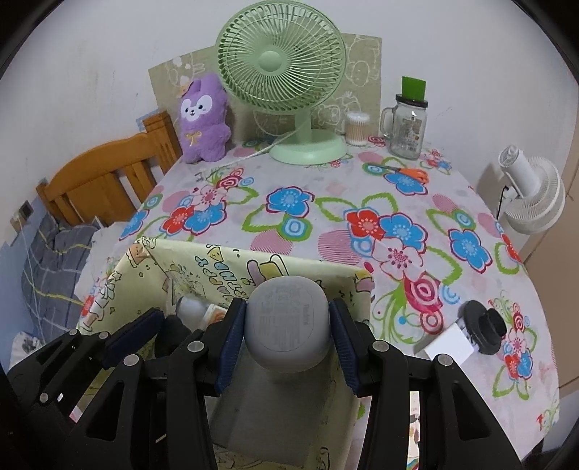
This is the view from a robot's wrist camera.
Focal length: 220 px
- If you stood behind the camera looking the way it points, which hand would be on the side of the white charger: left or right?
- right
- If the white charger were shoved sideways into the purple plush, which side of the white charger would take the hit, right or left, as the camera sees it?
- left
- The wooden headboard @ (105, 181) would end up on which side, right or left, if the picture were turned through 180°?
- right
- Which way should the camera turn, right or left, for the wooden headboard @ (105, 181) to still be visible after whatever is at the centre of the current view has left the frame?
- left
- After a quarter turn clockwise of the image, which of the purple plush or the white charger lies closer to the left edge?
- the white charger
